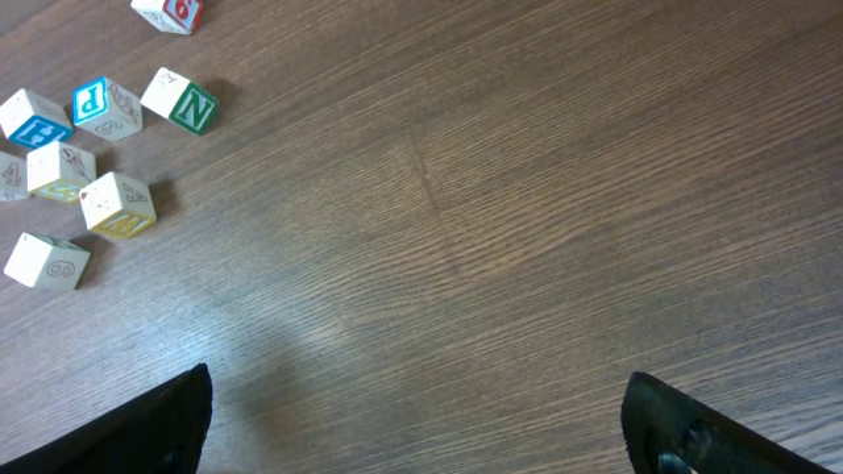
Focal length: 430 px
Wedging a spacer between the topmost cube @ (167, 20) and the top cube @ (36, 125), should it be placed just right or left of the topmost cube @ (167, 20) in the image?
left
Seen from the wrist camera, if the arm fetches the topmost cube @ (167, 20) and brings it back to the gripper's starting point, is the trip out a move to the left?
yes
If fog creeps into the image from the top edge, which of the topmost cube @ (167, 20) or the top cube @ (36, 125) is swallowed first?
the topmost cube
